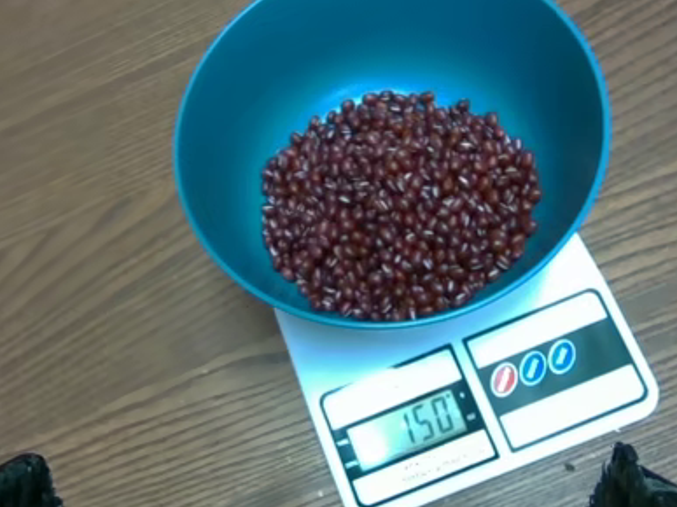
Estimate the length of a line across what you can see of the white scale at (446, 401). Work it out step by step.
True span ≈ 15.2 cm
Edges: (314, 421), (618, 309)
Span in the image = √((618 − 314)² + (421 − 309)²) = 324 px
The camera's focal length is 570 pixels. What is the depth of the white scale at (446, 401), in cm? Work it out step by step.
Distance from the camera = focal length × true span ÷ span in the image = 570 × 15.2 ÷ 324 = 26.7 cm
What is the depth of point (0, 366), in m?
0.323
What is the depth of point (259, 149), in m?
0.283
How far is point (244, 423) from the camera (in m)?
0.293
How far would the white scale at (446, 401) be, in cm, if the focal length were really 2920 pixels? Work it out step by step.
Distance from the camera = focal length × true span ÷ span in the image = 2920 × 15.2 ÷ 324 = 137.0 cm
